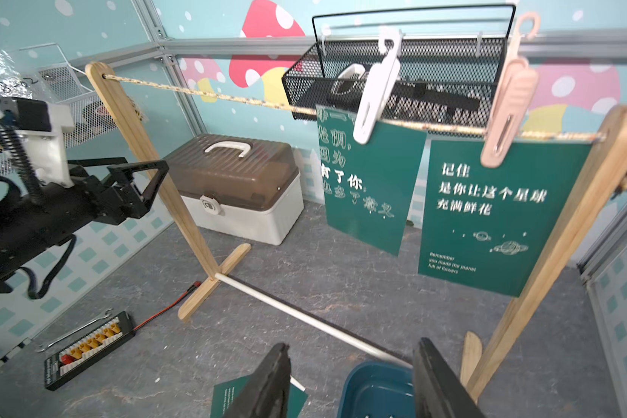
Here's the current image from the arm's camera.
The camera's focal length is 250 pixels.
[request] Report fingertip-to-white clothespin seen at column 385, row 71 range. I need it in millimetres.
[reply] 163
